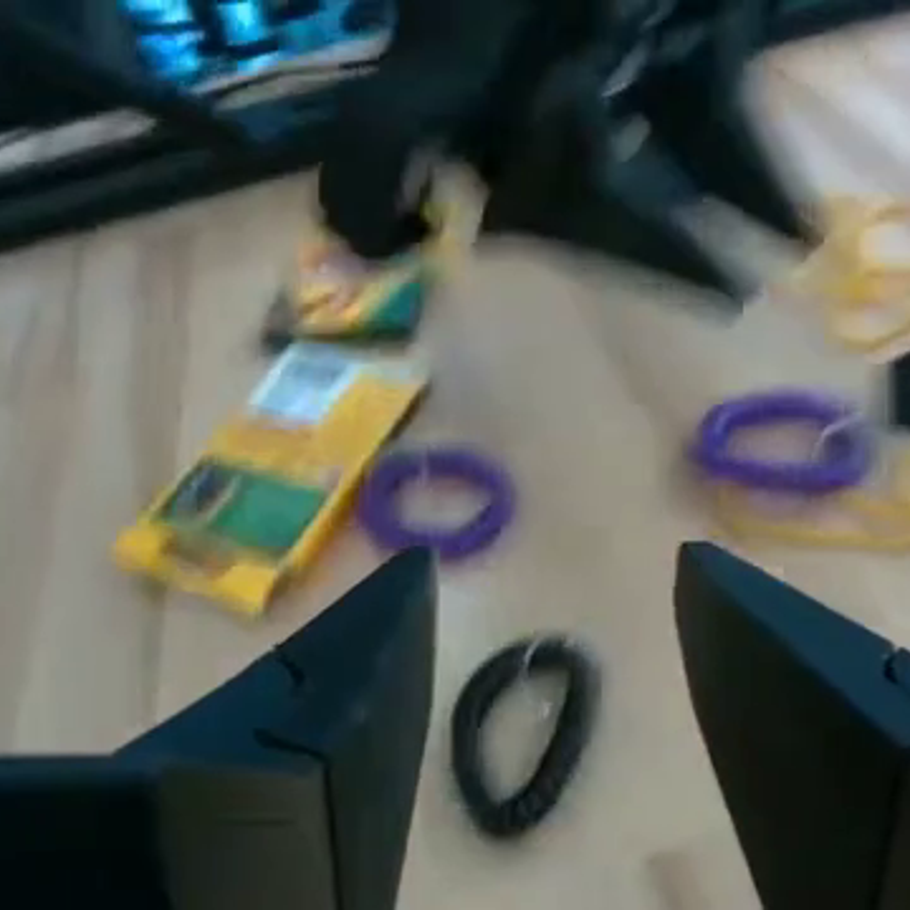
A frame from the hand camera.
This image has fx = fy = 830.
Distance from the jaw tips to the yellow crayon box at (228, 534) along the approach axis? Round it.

6 inches.

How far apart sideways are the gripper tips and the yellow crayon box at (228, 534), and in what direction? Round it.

4 inches to the left.

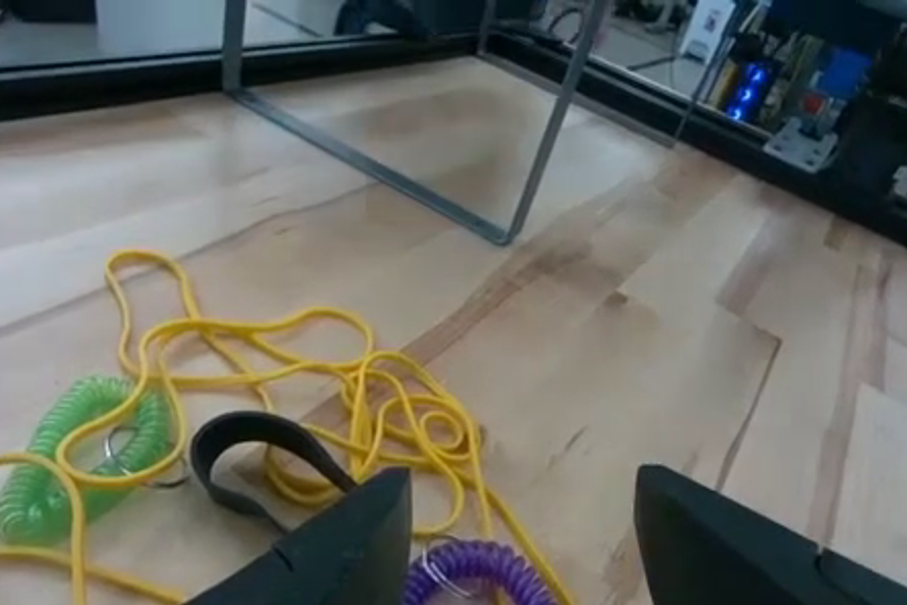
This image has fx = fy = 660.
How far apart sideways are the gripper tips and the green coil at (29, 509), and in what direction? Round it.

5 inches to the left.

